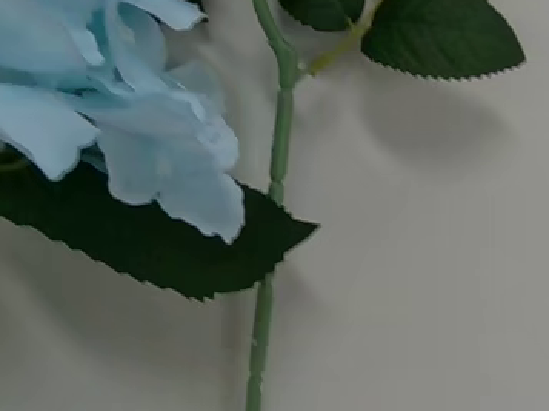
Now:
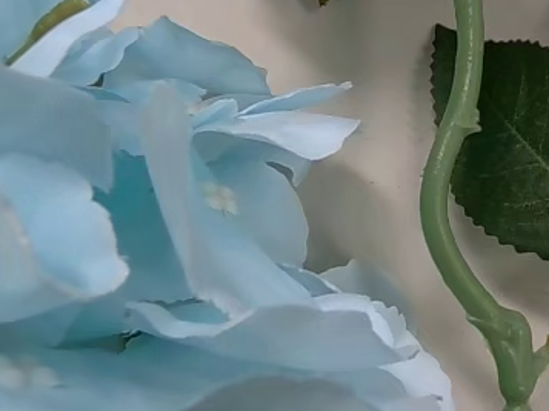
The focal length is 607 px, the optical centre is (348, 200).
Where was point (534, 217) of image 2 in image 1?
[313, 7]
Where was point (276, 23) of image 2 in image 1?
out of view
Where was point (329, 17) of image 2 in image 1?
out of view
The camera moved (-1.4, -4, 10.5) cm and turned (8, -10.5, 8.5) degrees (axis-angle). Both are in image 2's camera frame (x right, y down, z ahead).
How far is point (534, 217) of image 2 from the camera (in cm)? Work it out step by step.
Same point in image 1: (313, 7)
Lens distortion: small
With the camera's turn undone = (313, 7) rotated by (-8, 10.5, -8.5) degrees = (403, 95)
Disparity in x = 403 − 534 = -131 px
Pixels from centre = 403 − 348 = 55 px
Depth = (focal length × move right − pixels from centre × move ahead) ÷ disparity = (607 × (-1.4) − 55 × 10.5) ÷ (-131) = (-849.8 − 577.5) ÷ (-131) = -1427.3 ÷ (-131) = 10.9 cm
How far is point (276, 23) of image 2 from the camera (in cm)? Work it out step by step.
Same point in image 1: out of view, so can't triangulate
Depth ≈ 13.9 cm
